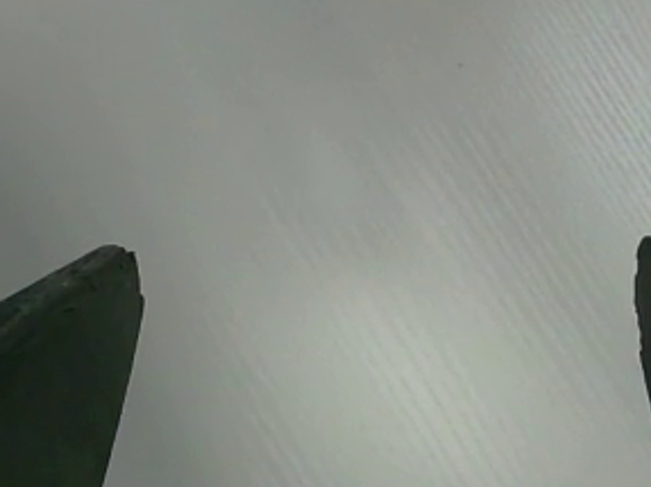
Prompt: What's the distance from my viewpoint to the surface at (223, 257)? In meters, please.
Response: 0.318

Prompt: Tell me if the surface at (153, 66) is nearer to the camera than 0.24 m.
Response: no

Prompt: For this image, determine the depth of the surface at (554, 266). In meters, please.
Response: 0.329

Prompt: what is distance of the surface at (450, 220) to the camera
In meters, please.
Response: 0.323

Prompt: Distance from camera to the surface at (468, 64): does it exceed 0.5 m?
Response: no

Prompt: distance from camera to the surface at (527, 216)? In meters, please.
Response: 0.325

